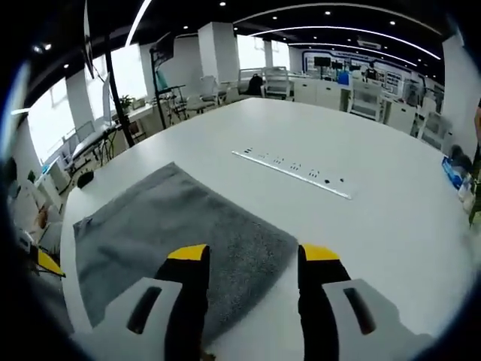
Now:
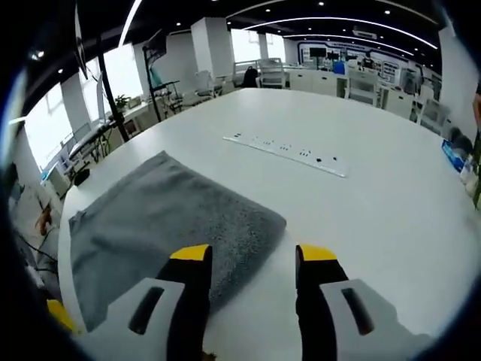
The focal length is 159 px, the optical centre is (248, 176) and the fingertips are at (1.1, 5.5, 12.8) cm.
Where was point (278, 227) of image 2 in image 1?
[290, 248]
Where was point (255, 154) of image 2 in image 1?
[266, 172]
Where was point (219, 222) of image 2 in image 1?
[235, 242]
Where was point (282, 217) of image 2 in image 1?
[295, 239]
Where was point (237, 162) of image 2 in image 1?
[249, 180]
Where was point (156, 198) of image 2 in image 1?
[168, 213]
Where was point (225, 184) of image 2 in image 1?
[240, 204]
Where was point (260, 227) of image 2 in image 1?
[274, 248]
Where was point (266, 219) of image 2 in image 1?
[280, 241]
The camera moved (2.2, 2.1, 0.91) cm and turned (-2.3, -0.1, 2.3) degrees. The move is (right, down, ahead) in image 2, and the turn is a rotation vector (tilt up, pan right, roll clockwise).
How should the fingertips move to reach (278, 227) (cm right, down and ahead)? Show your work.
Match in image 1: (290, 248)
Lens distortion: too large to triangulate
Depth: about 17.3 cm
Right of the camera: about 3.3 cm
Down from the camera: about 5.8 cm
Offset = (right, down, depth) - fingertips = (3.3, 5.8, 17.3) - (1.1, 5.5, 12.8) = (2.2, 0.3, 4.5) cm
Between the fingers? no
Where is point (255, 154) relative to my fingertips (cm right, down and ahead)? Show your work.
Match in image 1: (266, 172)
Lens distortion: small
Without the rotation = (266, 172) rotated by (2.3, 0.1, -2.3) degrees = (266, 165)
Shift in x = 266 - 255 = 11 px
Pixels from centre = 266 - 248 = 18 px
Depth = (focal length * move right - pixels from centre * move ahead) / shift = (159 * 2.2 - 18 * 0.91) / 11 = (349.8 - 16.38) / 11 = 333.42 / 11 = 30.3 cm
Right of the camera = (x - centre x) * depth / focal length = (255 - 248) * 30.3 / 159 = 1.3 cm
Down from the camera = (y - centre y) * depth / focal length = (154 - 176) * 30.3 / 159 = -4.2 cm
Offset = (right, down, depth) - fingertips = (1.3, -4.2, 30.3) - (1.1, 5.5, 12.8) = (0.2, -9.7, 17.5) cm
Between the fingers? no
